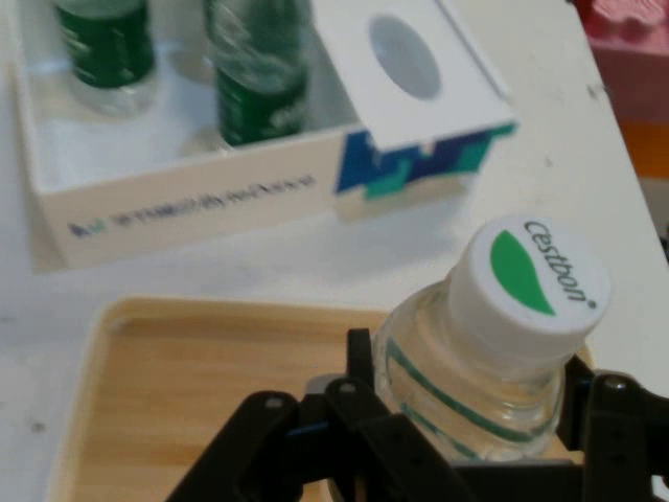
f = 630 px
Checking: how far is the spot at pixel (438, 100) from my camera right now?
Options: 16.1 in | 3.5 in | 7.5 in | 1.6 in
16.1 in
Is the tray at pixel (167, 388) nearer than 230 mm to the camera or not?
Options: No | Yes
No
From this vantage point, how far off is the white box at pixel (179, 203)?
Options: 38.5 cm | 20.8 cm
38.5 cm
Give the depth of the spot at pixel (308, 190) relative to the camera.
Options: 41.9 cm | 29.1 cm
41.9 cm
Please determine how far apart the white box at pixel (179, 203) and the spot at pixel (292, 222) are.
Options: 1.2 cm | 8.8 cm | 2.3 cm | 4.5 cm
8.8 cm
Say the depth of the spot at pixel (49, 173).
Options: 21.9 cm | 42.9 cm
42.9 cm
